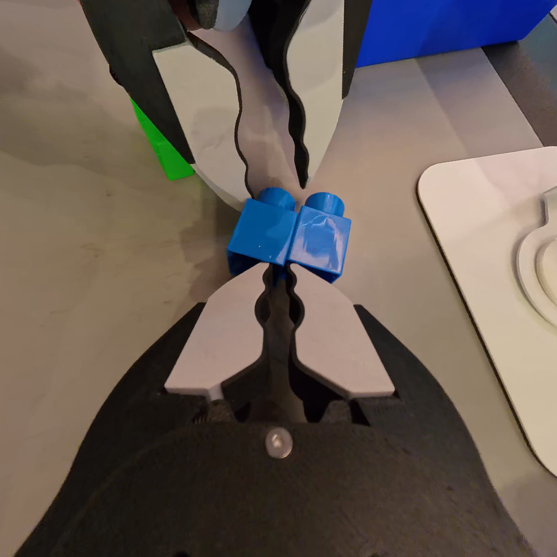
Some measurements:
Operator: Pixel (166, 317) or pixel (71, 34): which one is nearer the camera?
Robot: pixel (166, 317)
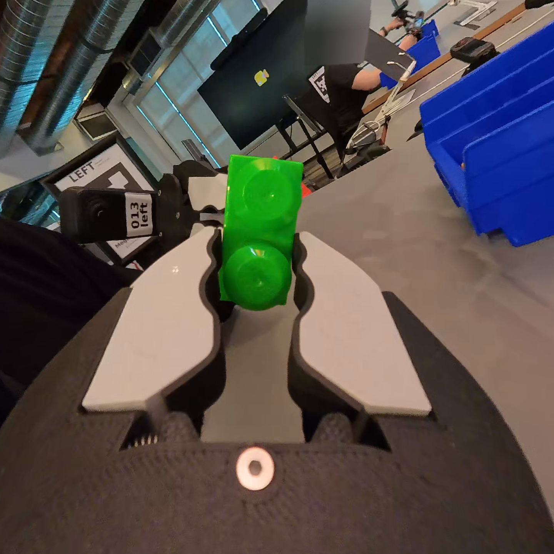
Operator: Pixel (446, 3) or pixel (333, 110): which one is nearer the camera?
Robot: pixel (333, 110)
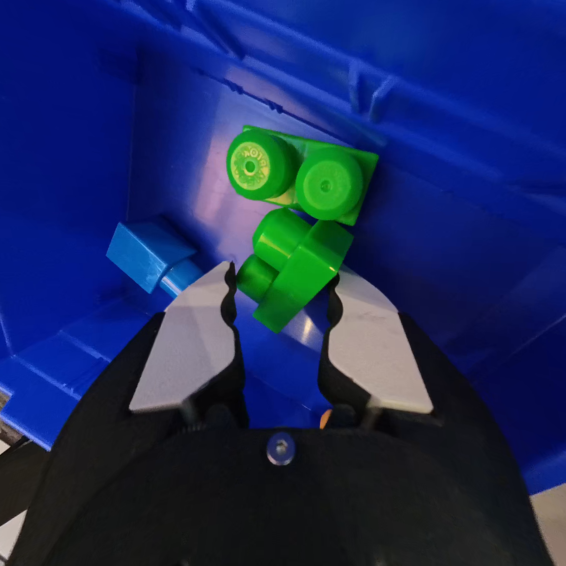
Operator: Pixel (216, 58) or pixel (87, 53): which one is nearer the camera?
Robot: pixel (216, 58)
